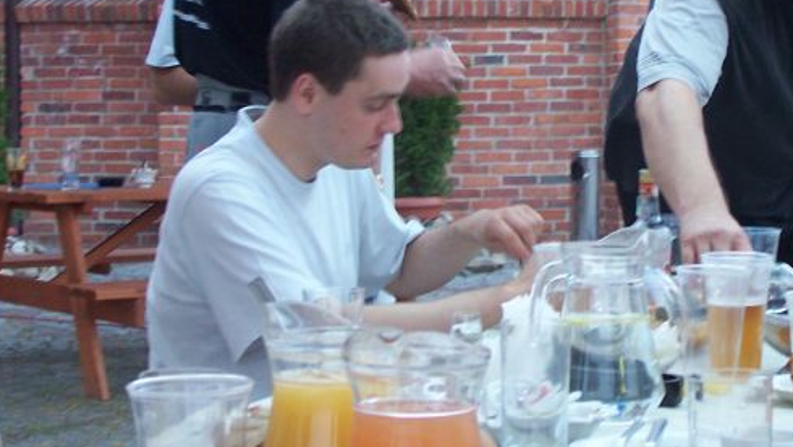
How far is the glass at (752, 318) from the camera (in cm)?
261.7
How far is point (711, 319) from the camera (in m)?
2.453
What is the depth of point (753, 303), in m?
2.574
